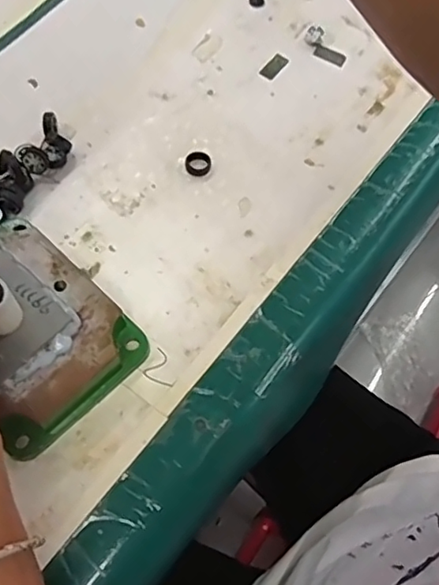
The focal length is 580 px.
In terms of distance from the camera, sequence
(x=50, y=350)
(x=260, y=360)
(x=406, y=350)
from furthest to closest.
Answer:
(x=406, y=350)
(x=260, y=360)
(x=50, y=350)

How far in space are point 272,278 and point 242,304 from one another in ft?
0.102

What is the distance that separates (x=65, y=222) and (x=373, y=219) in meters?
0.235

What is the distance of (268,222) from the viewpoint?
44.9 cm

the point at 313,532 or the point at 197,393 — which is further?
the point at 313,532

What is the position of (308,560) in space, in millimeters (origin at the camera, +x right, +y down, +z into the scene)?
(70, 212, 439)

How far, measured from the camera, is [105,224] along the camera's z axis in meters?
0.443

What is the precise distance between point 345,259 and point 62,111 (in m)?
0.258

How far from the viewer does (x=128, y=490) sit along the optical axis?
1.173 feet

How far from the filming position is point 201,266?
16.94 inches

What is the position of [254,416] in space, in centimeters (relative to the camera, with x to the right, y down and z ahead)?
(2.4, 8.5, 38.7)

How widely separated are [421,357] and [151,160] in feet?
3.144

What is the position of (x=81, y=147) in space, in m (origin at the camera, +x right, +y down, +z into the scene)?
(-0.110, -0.114, 0.475)

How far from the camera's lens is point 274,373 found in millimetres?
396

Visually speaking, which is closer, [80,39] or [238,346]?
[238,346]

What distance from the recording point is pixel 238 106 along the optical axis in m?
0.500

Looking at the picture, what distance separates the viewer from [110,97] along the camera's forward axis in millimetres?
497

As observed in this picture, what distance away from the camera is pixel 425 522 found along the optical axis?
31.1 cm

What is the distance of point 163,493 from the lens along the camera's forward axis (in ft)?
1.185

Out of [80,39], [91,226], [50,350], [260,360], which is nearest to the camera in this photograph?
[50,350]

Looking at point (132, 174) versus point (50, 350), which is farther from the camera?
point (132, 174)

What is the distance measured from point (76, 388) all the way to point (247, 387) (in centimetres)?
11.3

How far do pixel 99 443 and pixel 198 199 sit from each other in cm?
20.0
